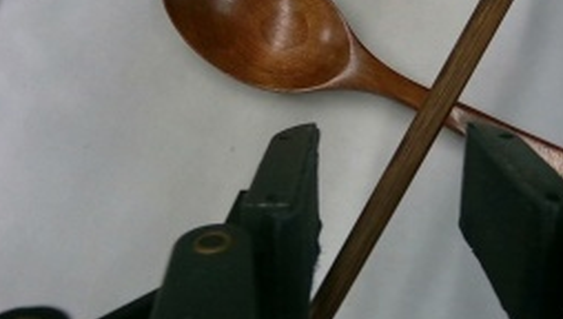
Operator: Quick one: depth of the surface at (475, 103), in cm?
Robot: 16.2 cm from the camera.
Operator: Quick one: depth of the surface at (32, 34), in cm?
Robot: 18.5 cm from the camera.
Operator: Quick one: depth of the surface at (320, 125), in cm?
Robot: 16.9 cm from the camera.
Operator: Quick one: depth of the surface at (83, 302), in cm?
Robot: 17.5 cm from the camera.
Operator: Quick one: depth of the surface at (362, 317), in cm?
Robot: 16.2 cm from the camera.
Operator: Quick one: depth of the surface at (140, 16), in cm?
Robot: 18.0 cm from the camera.
